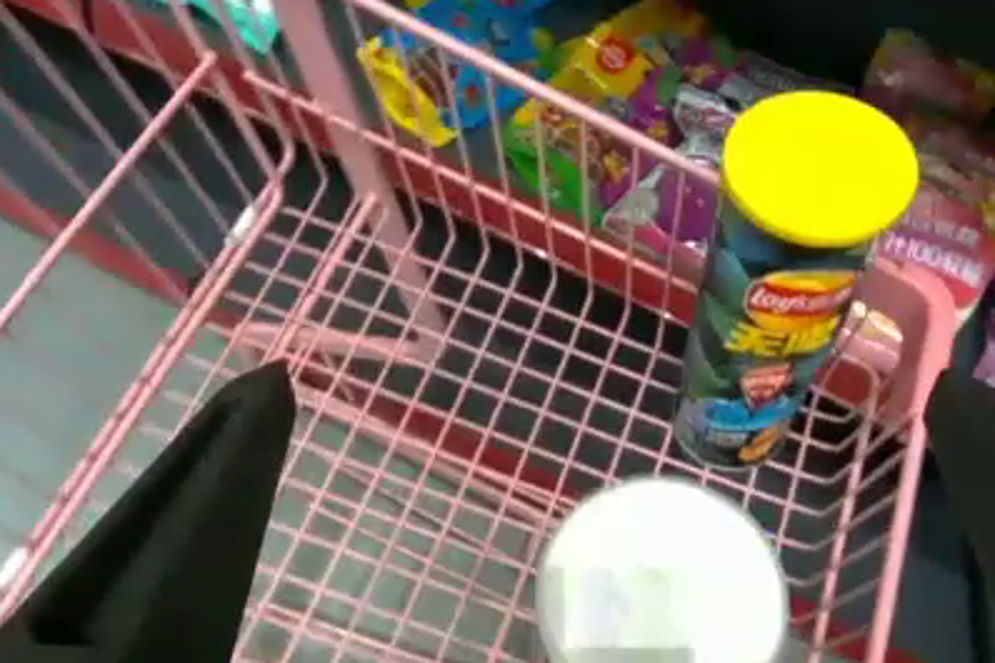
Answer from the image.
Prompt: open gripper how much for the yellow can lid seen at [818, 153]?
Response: Somewhere near 6.8 centimetres.

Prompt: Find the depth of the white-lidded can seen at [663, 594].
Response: That's 22.2 centimetres.

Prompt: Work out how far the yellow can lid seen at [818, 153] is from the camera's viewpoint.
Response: The camera is 29.3 centimetres from the yellow can lid seen at [818, 153].

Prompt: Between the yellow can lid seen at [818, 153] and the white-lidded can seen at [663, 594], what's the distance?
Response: Around 17.5 centimetres, point to point.

